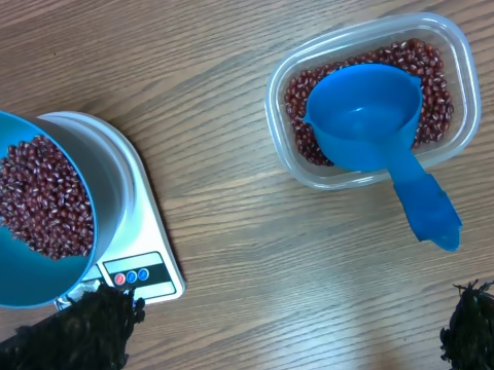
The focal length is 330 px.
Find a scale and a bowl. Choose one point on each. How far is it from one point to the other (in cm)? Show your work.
Scale: at (137, 265), depth ≈ 35.6 cm
Bowl: at (18, 281), depth ≈ 30.4 cm
Gap in the image plane ≈ 8.6 cm
Depth gap = 35.6 - 30.4 = 5.2 cm
Straight-line distance = √(gap in the image plane² + depth gap²) = √(8.6² + 5.2²) = 10.0 cm
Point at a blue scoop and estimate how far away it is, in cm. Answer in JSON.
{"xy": [365, 99], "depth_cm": 29.3}
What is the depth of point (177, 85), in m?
0.34
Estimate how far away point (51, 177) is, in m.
0.30
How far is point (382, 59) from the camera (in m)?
0.28
